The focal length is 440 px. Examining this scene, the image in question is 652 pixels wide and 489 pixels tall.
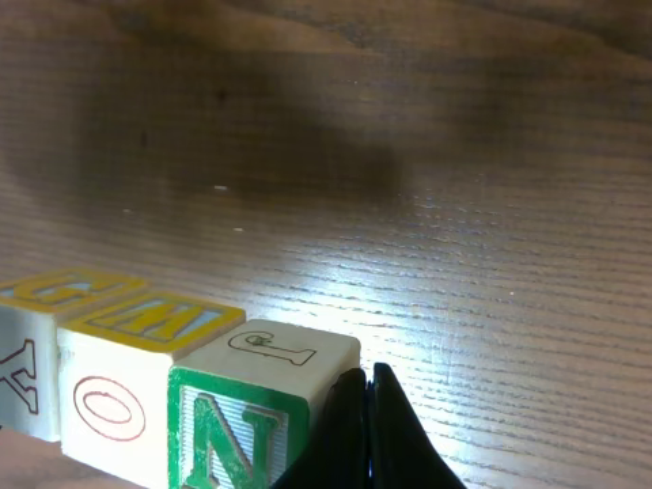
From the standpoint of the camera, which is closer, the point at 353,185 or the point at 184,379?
the point at 184,379

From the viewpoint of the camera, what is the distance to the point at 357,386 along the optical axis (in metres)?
0.081

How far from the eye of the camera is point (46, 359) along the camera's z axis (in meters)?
0.100

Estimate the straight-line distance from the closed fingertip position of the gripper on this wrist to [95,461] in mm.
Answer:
59

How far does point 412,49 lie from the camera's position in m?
0.149

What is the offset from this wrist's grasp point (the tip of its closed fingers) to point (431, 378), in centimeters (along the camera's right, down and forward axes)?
(3.4, 1.7, 7.3)

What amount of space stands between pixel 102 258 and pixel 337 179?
11.0 centimetres

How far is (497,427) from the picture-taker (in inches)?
6.48

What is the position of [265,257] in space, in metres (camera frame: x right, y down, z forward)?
(-0.023, 0.005, 0.176)

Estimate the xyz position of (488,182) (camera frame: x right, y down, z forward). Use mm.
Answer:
(57, -22, 150)

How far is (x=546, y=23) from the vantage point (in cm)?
13.7

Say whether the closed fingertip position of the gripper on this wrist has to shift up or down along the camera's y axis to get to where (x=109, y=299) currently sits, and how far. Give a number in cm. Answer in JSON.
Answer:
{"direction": "up", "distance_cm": 2.1}

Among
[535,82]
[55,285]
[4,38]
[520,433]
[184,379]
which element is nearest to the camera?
[184,379]

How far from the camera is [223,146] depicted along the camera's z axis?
0.566 feet

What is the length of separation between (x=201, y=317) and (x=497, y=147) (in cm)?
11.0

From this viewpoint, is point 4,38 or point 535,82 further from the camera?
point 4,38

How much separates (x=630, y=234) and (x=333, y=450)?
134 mm

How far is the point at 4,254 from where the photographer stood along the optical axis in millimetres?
209

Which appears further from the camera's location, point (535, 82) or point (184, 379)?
point (535, 82)

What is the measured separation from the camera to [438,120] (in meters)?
0.151

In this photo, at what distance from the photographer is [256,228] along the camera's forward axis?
6.90 inches

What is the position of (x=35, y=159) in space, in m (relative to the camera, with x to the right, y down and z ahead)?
(-0.123, -0.036, 0.195)

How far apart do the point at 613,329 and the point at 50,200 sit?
230 mm

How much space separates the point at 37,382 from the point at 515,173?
14.8cm

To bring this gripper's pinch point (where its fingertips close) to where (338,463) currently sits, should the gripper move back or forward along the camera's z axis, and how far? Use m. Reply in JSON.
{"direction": "back", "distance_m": 0.037}

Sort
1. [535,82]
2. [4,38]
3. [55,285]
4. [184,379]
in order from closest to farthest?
[184,379] < [55,285] < [535,82] < [4,38]

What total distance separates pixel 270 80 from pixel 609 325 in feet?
0.492
